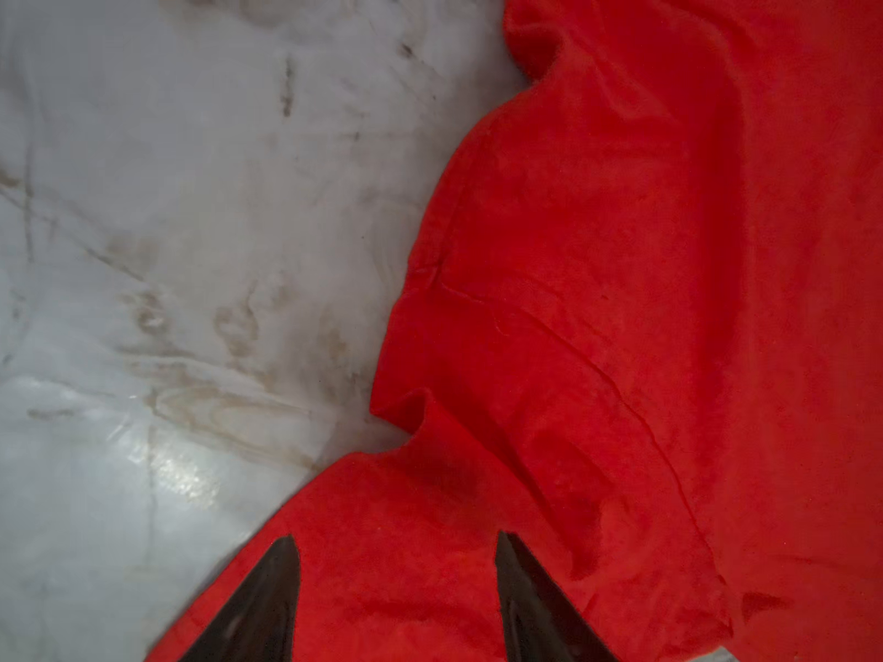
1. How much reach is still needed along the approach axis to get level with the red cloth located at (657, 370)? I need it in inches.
2.8 inches.
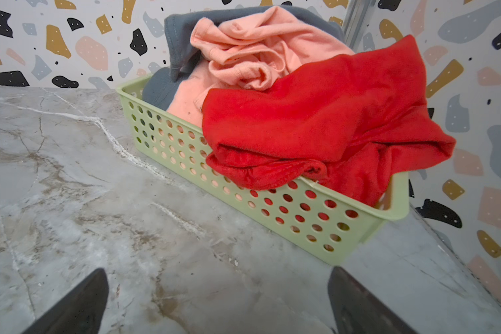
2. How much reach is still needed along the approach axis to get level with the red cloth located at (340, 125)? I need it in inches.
3.7 inches.
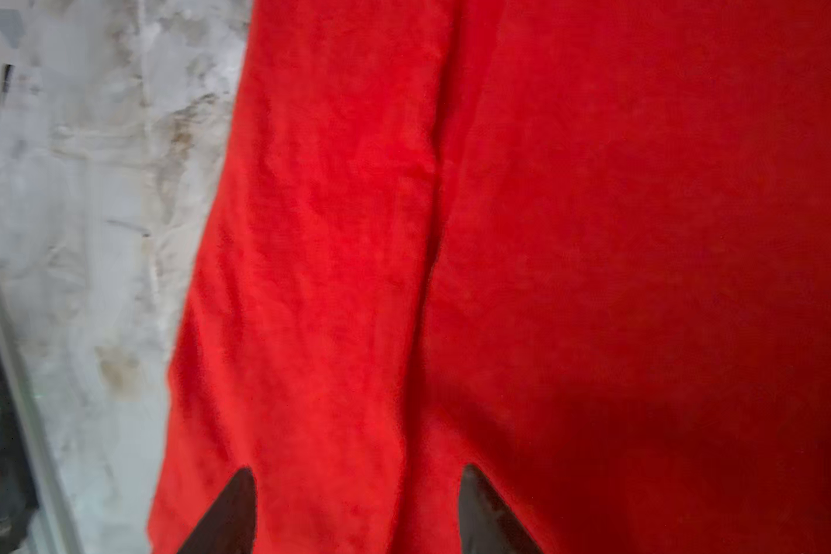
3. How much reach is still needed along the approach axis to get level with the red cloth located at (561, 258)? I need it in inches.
1.4 inches.
